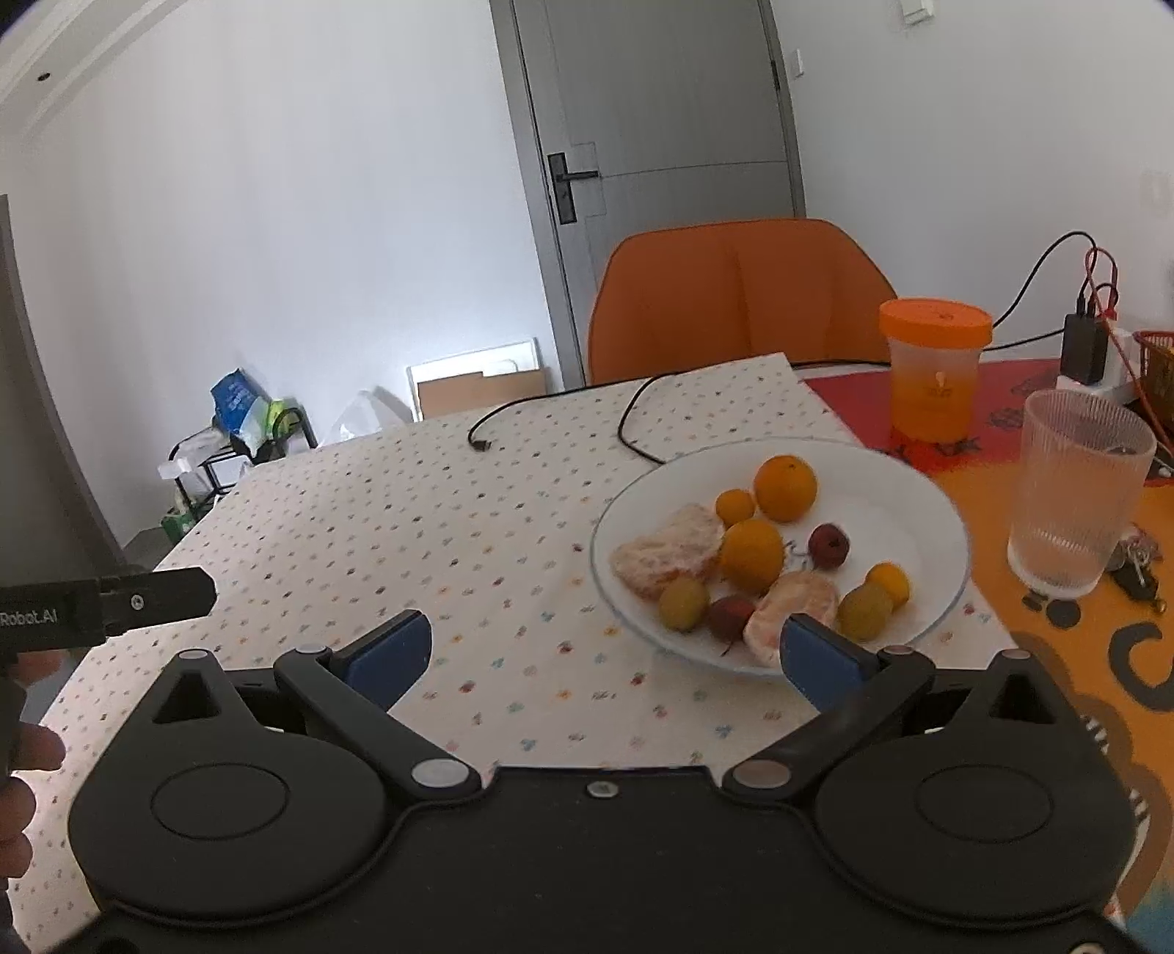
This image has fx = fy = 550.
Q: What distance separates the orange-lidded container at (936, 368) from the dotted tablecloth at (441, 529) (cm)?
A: around 40cm
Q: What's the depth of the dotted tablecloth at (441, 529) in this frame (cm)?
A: around 40cm
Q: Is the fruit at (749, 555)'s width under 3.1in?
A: yep
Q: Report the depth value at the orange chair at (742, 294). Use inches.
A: around 30in
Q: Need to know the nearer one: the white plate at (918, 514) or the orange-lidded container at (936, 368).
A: the white plate
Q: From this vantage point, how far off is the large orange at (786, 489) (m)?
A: around 0.31m
